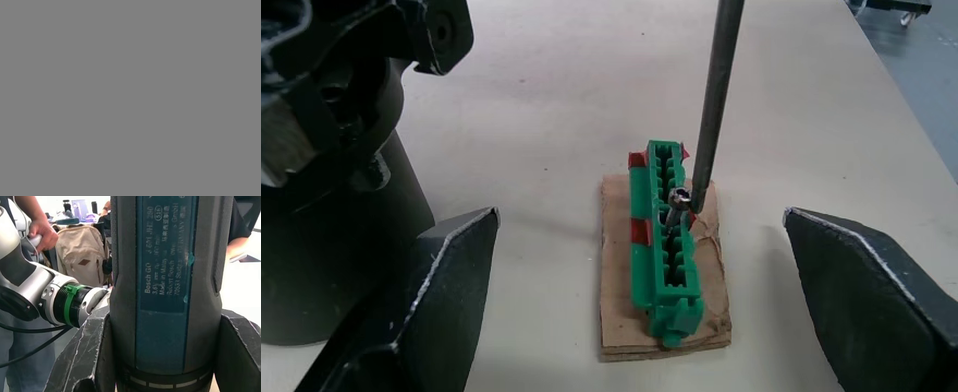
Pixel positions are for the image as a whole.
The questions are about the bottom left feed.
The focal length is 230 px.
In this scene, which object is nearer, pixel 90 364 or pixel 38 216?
pixel 90 364

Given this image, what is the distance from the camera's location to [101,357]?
0.064 m

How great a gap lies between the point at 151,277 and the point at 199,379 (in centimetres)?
3.9

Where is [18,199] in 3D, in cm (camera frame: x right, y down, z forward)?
(-33.7, -28.6, 71.4)

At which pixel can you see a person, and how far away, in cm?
(23, 200), 71.7 cm

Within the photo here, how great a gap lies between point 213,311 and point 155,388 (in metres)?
0.031

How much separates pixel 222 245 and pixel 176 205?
1.7 cm

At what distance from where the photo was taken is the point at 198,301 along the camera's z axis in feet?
0.215

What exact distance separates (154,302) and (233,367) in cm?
3.1

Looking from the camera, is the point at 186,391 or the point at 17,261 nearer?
the point at 186,391

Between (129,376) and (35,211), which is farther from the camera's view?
(35,211)

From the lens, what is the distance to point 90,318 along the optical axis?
78 millimetres

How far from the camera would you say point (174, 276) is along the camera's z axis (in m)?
0.063

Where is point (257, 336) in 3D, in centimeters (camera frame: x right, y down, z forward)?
(3.7, 1.2, 6.5)

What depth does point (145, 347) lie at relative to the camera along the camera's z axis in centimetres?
7.2

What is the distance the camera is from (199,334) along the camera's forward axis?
7.0 cm

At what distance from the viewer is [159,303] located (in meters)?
0.066

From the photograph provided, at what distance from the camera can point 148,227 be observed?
0.199ft
